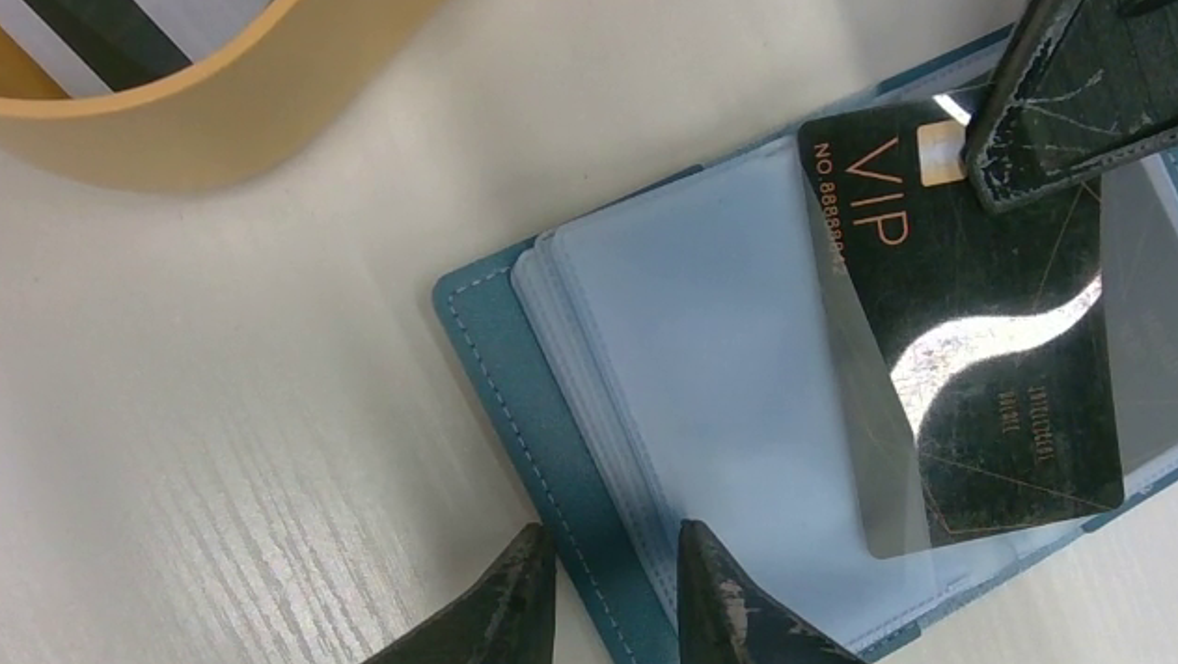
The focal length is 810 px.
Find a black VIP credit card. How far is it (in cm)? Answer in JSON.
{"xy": [977, 284], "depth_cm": 15.7}
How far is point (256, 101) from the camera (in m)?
0.118
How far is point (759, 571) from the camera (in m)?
0.153
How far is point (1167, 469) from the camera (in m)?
0.168
